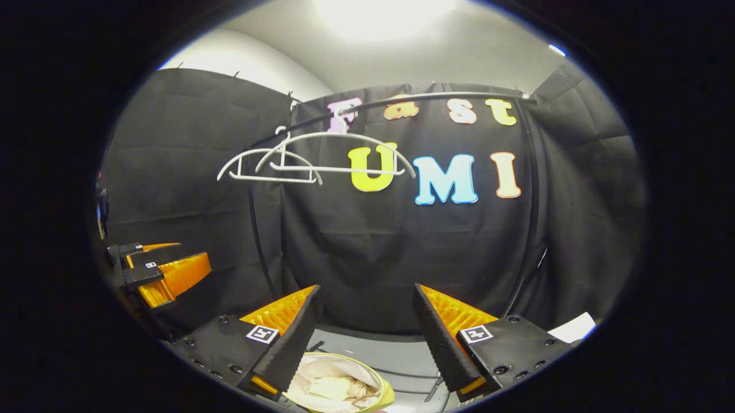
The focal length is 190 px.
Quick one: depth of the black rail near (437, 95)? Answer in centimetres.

29.1 centimeters

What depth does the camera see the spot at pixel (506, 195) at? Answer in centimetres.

75.8 centimeters

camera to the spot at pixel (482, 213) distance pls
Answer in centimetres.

80.8 centimeters

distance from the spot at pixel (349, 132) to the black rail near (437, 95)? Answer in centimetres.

90.6 centimeters

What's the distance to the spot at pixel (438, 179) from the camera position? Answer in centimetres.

90.0 centimeters

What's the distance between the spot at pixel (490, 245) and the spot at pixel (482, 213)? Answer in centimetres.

19.7 centimeters

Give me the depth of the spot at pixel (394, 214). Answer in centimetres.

94.3 centimeters

